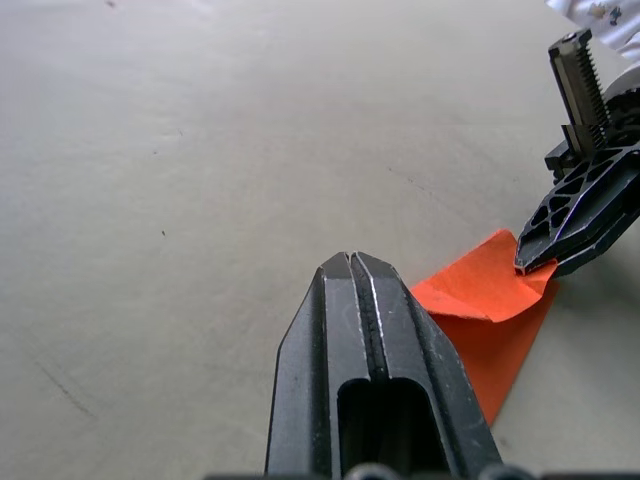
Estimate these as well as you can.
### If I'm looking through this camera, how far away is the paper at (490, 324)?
The camera is 14.5 centimeters from the paper at (490, 324).

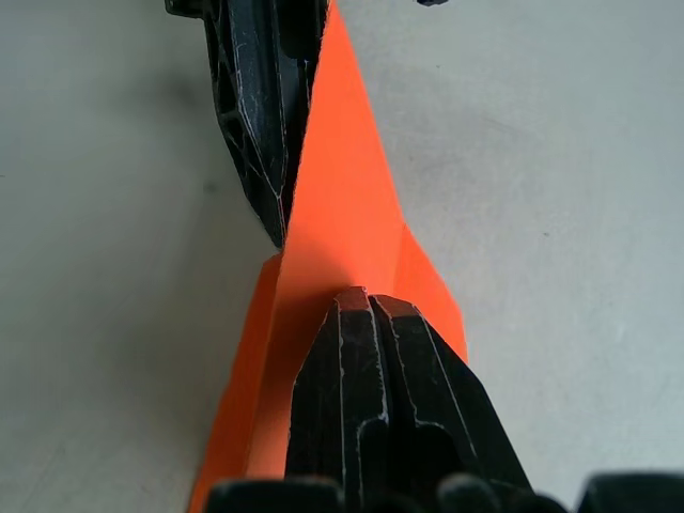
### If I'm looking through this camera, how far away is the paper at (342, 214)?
The camera is 10.9 centimeters from the paper at (342, 214).

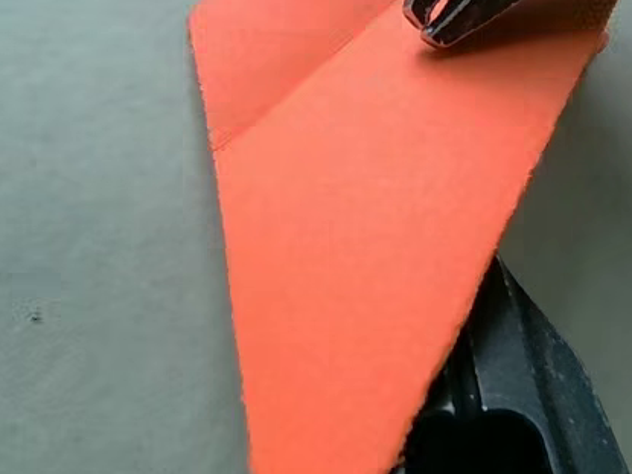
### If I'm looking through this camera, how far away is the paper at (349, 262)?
The camera is 7.8 centimeters from the paper at (349, 262).

